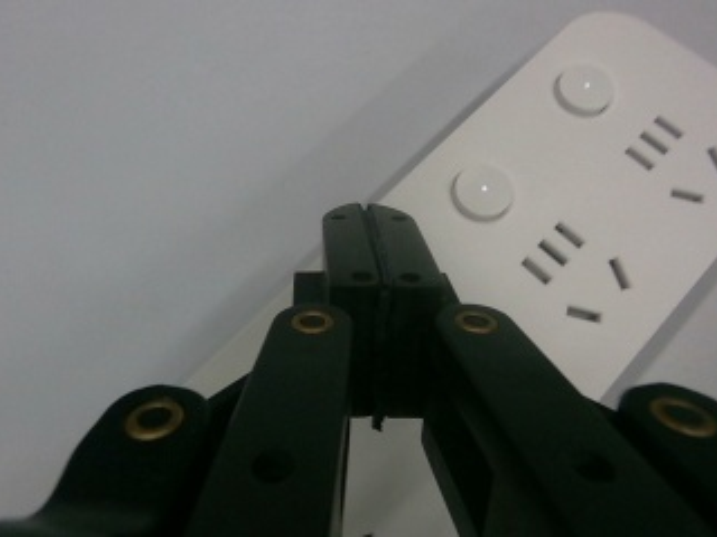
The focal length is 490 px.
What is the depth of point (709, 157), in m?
0.123
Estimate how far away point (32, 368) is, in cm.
14.2
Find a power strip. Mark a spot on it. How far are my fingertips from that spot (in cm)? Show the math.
Where the fingertips would meet: pixel (373, 277), depth ~ 11.2 cm
Power strip: pixel (585, 195), depth ~ 12.1 cm
Ahead = object depth - fingertip depth = 12.1 - 11.2 = 0.9 cm
Right of the fingertips ~ 5.4 cm
Down from the fingertips ~ -2.0 cm
Total distance = sqrt(ahead**2 + right**2 + down**2) = sqrt(0.9**2 + 5.4**2 + (-2.0)**2) = 5.8 cm
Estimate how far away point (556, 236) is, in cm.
11.8
